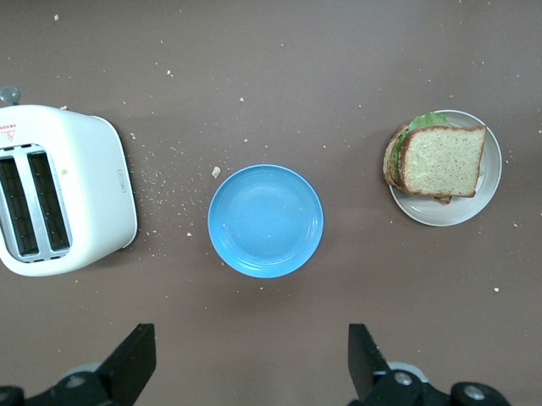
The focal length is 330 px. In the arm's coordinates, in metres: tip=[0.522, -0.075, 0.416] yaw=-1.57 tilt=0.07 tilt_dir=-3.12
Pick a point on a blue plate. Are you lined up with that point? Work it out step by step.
Blue plate: pixel (265, 220)
Where the gripper would land: (267, 205)
Offset right in the image ≈ -0.004 m
Offset up in the image ≈ -0.026 m
Image right, in the arm's axes = (cos(yaw), sin(yaw)) = (cos(-1.57), sin(-1.57)) = (0.001, -1.000)
Image up, in the arm's axes = (-sin(yaw), cos(yaw)) = (1.000, 0.001)
Move = offset right * image right + offset up * image up = -0.004 * (0.001, -1.000) + (-0.026) * (1.000, 0.001) = (-0.026, 0.004) m
New position = tip + move = (0.522, -0.075) + (-0.026, 0.004) = (0.496, -0.071) m
Distance to move = sqrt((-0.026)^2 + 0.004^2) = 0.026 m
Lined up (within 0.02 m)? 0.026 >= 0.02, so no
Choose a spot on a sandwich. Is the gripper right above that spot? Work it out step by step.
Sandwich: pixel (442, 159)
Where the gripper would land: (267, 205)
Offset right in the image ≈ 0.269 m
Offset up in the image ≈ 0.077 m
Image right, in the arm's axes = (cos(yaw), sin(yaw)) = (cos(-1.57), sin(-1.57)) = (0.001, -1.000)
Image up, in the arm's axes = (-sin(yaw), cos(yaw)) = (1.000, 0.001)
Move = offset right * image right + offset up * image up = 0.269 * (0.001, -1.000) + 0.077 * (1.000, 0.001) = (0.077, -0.269) m
New position = tip + move = (0.522, -0.075) + (0.077, -0.269) = (0.599, -0.344) m
Distance to move = sqrt(0.077^2 + (-0.269)^2) = 0.280 m
Lined up (within 0.02 m)? 0.280 >= 0.02, so no
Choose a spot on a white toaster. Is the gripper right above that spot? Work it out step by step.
White toaster: pixel (59, 190)
Where the gripper would land: (267, 205)
Offset right in the image ≈ -0.259 m
Offset up in the image ≈ 0.047 m
Image right, in the arm's axes = (cos(yaw), sin(yaw)) = (cos(-1.57), sin(-1.57)) = (0.001, -1.000)
Image up, in the arm's axes = (-sin(yaw), cos(yaw)) = (1.000, 0.001)
Move = offset right * image right + offset up * image up = -0.259 * (0.001, -1.000) + 0.047 * (1.000, 0.001) = (0.047, 0.259) m
New position = tip + move = (0.522, -0.075) + (0.047, 0.259) = (0.569, 0.184) m
Distance to move = sqrt(0.047^2 + 0.259^2) = 0.263 m
Lined up (within 0.02 m)? 0.263 >= 0.02, so no
